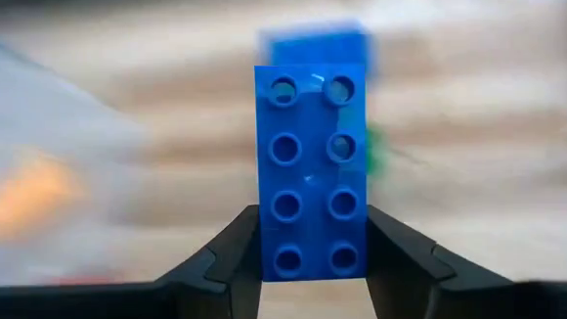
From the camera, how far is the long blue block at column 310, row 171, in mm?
89
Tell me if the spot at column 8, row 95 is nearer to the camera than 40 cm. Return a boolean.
true
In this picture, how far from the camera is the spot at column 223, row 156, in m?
0.221
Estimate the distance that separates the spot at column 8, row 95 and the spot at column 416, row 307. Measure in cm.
33.9
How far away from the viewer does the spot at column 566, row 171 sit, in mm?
183
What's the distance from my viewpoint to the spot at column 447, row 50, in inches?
8.2
